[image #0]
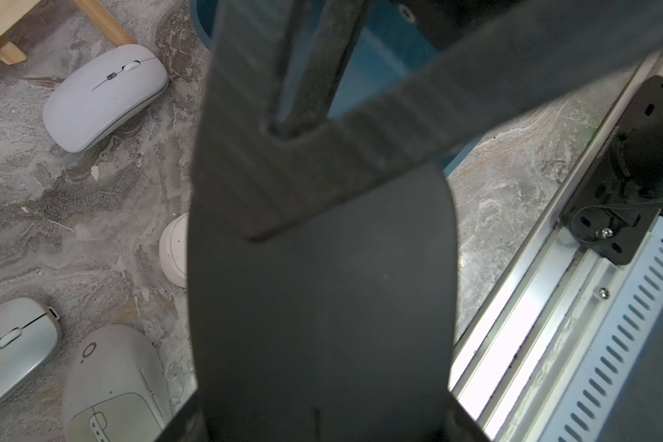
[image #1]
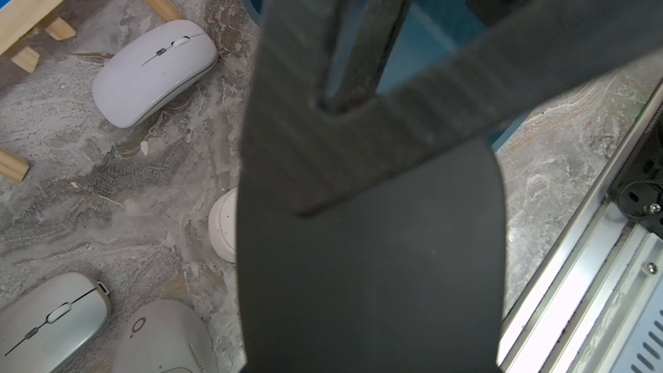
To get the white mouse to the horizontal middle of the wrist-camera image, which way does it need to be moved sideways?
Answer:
right
